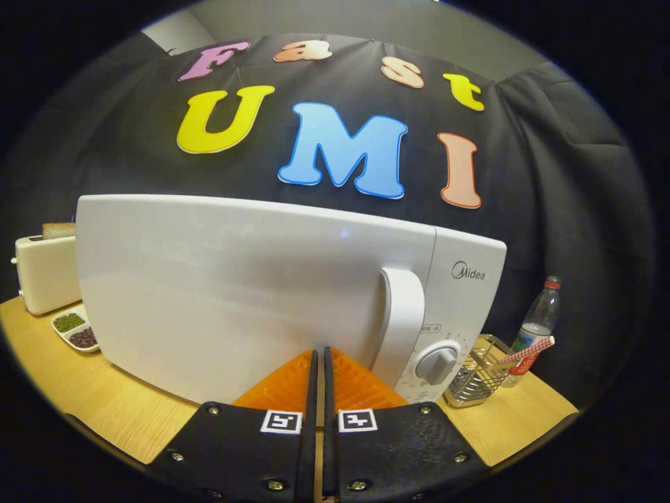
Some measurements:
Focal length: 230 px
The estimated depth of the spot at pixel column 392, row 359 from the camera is 4.5 in.
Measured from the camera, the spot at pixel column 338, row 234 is 4.9 in away.
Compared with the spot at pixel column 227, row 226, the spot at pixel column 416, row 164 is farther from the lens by 18.6 in.
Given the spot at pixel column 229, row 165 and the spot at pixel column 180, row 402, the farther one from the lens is the spot at pixel column 229, row 165.
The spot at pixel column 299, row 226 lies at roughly 4.9 in from the camera.
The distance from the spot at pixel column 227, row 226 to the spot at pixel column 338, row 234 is 2.5 in.
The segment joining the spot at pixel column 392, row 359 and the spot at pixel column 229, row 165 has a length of 25.1 in.
